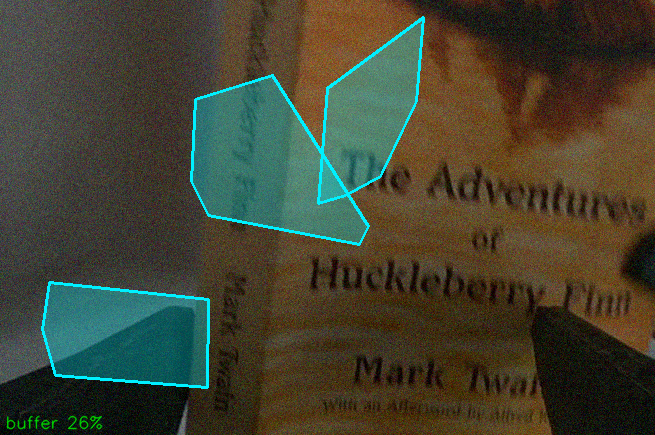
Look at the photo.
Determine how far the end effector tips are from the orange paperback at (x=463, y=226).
3.3 cm
